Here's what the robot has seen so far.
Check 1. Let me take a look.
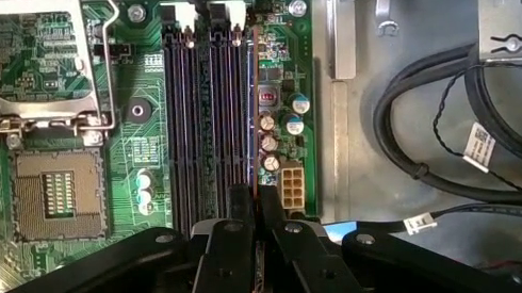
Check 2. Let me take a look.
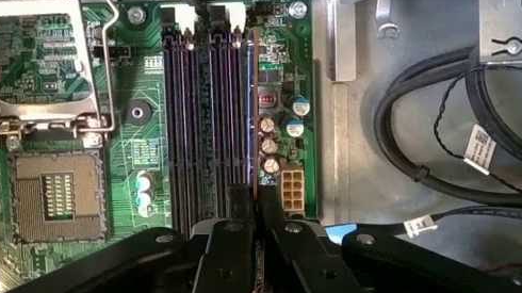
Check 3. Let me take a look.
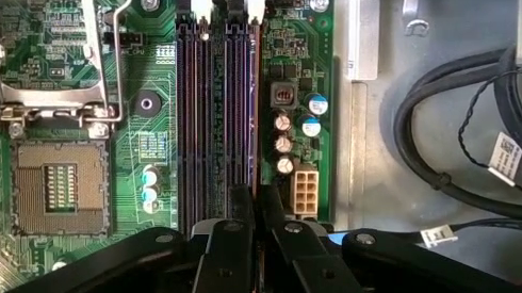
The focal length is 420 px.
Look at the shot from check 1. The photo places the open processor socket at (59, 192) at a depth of 19.0 cm.
